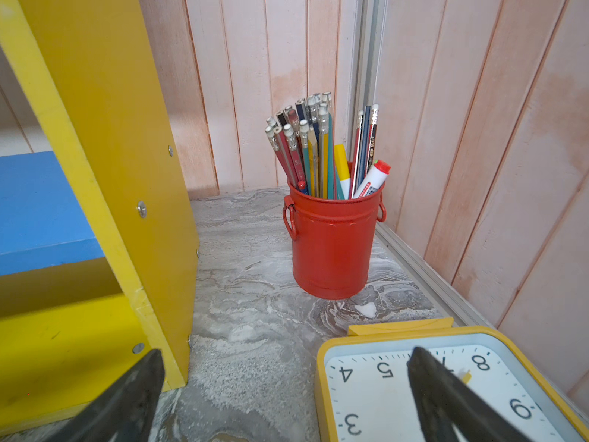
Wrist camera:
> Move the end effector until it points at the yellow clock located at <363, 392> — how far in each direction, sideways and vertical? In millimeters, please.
51 right, then 88 down
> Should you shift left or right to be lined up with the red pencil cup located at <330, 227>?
right
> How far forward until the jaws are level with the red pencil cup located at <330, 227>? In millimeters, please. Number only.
144
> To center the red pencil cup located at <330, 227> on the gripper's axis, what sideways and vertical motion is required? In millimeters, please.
38 right, then 22 down
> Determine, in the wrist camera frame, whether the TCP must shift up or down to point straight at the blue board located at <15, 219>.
up
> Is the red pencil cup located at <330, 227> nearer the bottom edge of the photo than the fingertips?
no
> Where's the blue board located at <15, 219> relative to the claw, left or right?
left
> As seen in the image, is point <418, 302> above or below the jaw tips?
above
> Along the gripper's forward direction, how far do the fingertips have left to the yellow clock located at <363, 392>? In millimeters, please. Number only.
43
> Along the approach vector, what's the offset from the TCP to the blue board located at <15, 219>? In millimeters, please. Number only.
79
